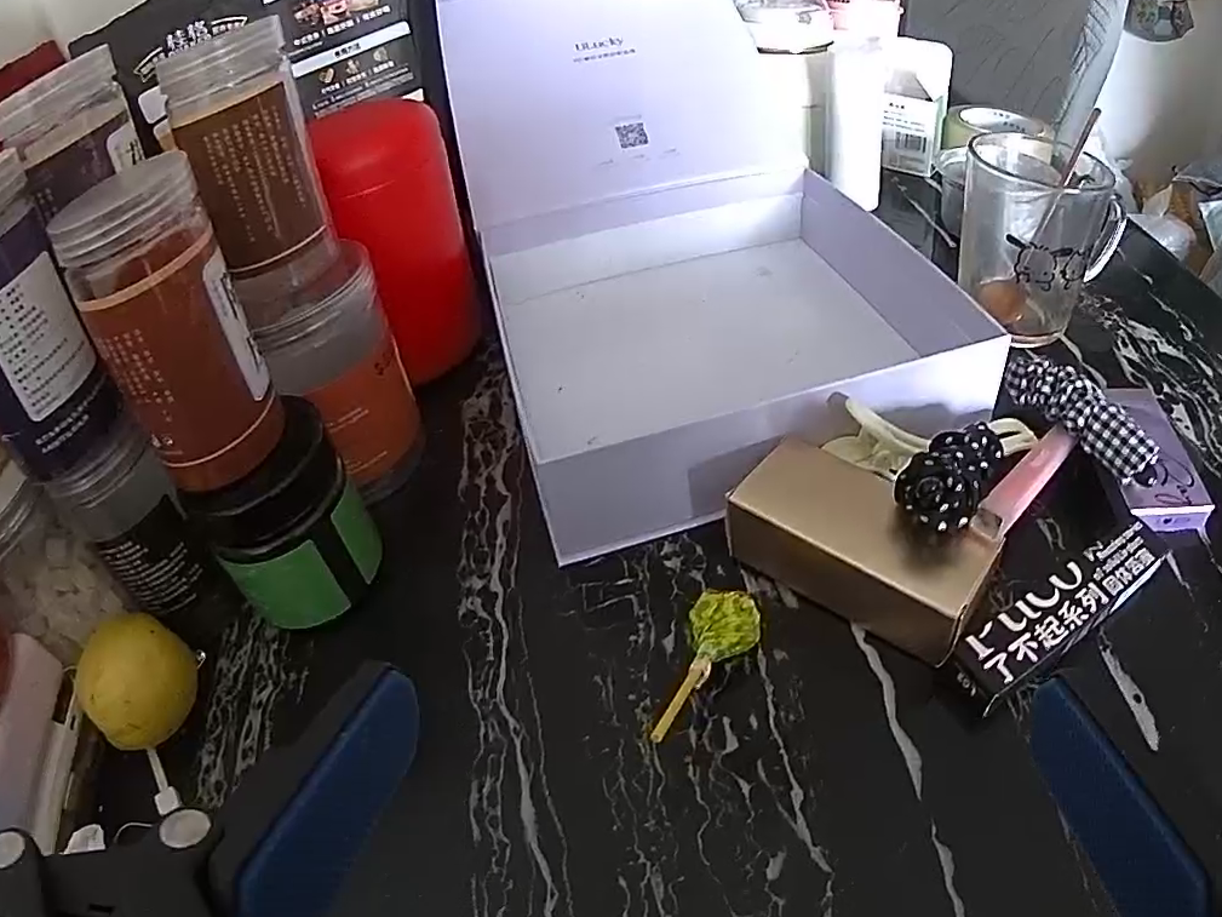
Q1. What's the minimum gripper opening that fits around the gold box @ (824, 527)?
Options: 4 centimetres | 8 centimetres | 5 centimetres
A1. 5 centimetres

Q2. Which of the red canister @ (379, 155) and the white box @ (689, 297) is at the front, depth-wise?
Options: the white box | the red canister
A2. the red canister

